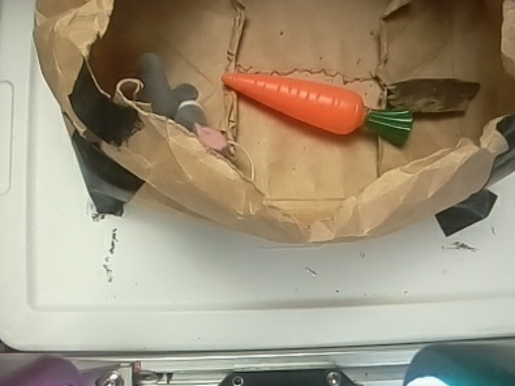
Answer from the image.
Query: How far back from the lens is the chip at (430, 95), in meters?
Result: 0.275 meters.
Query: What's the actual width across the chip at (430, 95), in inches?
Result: Around 0.9 inches, I'd say.
